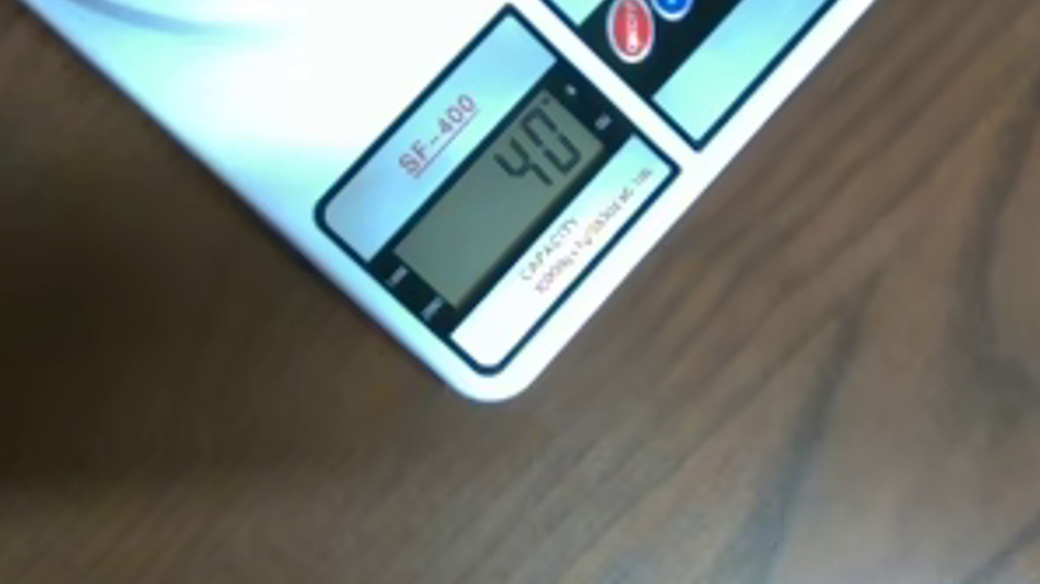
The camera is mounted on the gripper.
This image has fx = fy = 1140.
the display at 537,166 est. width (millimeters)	20
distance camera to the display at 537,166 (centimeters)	26
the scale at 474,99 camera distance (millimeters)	260
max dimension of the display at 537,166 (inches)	2
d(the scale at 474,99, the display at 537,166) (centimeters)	2
